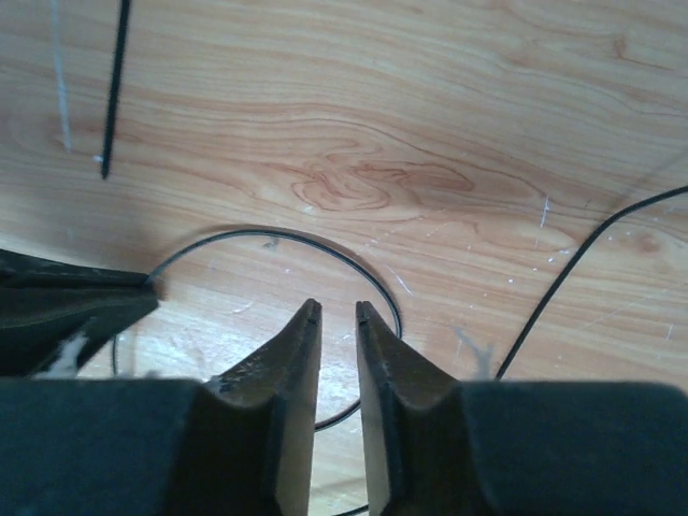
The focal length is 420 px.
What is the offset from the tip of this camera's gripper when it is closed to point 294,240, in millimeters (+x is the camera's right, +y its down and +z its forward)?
(-16, -27, 56)

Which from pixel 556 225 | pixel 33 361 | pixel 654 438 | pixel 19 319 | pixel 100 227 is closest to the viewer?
pixel 654 438

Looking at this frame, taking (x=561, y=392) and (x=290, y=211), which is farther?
(x=290, y=211)

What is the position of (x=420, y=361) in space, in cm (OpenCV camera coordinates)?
(1.7, 2.3, 9.1)

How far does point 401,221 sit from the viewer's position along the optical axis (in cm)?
19.5

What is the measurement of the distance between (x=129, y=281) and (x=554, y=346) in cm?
20.9

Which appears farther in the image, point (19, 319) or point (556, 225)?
point (556, 225)

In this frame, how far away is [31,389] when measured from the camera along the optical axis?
0.034 metres

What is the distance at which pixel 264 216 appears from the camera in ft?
0.669

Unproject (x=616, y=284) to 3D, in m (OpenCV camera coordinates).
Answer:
(0.125, 0.013, 0.189)

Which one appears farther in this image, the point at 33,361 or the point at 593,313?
the point at 593,313

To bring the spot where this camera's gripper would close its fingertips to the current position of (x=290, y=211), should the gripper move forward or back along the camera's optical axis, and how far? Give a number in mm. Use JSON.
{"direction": "forward", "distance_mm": 52}

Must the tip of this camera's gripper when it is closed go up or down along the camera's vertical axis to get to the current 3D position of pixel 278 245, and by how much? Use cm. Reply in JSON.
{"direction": "up", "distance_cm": 2.4}

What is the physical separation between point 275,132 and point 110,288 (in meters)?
0.105

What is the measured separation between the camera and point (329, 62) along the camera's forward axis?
183mm

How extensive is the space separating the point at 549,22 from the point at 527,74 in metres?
0.021

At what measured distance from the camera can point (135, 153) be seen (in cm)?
20.5

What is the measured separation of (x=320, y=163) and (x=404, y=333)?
9.2 centimetres

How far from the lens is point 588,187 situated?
181mm

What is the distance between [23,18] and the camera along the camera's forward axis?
197 mm

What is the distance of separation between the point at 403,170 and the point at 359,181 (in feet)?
0.068

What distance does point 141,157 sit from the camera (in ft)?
0.674

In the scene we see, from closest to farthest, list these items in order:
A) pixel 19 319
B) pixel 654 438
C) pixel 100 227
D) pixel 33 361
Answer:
pixel 654 438, pixel 19 319, pixel 33 361, pixel 100 227

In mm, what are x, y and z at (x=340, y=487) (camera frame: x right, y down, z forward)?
(0, 131, 235)

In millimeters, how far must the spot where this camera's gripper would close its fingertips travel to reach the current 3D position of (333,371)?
81

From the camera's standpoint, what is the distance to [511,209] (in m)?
0.187

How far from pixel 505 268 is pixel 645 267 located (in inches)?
2.38
